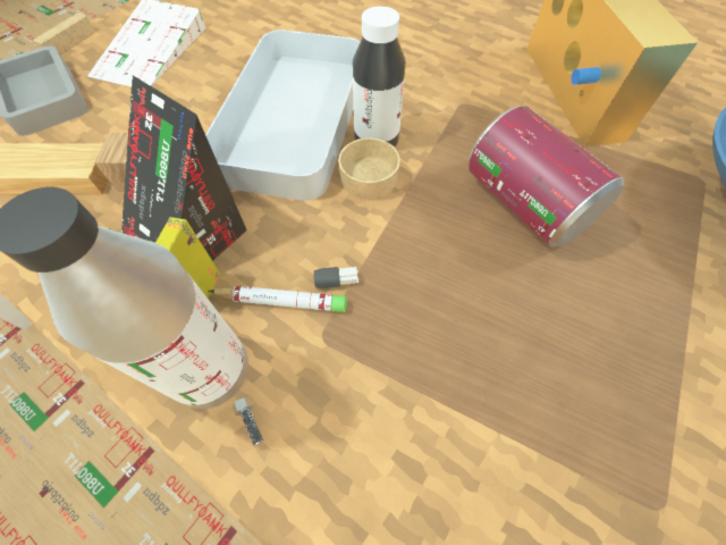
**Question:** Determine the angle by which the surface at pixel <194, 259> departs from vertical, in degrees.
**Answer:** approx. 0°

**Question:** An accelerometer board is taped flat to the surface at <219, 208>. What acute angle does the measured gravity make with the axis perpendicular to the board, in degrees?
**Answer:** approx. 90°

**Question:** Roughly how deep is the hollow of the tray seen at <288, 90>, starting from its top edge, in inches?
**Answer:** approx. 1.3 inches

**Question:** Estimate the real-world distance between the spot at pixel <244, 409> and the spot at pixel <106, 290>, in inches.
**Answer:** approx. 5.9 inches

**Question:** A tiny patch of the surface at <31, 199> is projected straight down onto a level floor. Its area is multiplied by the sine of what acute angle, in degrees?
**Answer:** approx. 90°

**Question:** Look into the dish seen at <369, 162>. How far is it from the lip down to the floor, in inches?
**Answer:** approx. 0.9 inches

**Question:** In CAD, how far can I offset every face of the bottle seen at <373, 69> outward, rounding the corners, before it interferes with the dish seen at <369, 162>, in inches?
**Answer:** approx. 0.2 inches

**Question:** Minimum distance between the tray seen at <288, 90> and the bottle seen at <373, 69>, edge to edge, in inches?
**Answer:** approx. 0.4 inches

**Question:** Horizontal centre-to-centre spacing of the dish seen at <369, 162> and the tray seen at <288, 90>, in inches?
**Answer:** approx. 4.7 inches

